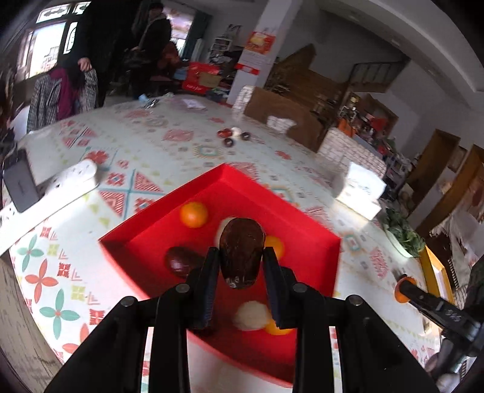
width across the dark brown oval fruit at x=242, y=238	26mm
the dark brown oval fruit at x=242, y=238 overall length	45mm
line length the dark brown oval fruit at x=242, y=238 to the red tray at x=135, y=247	139mm
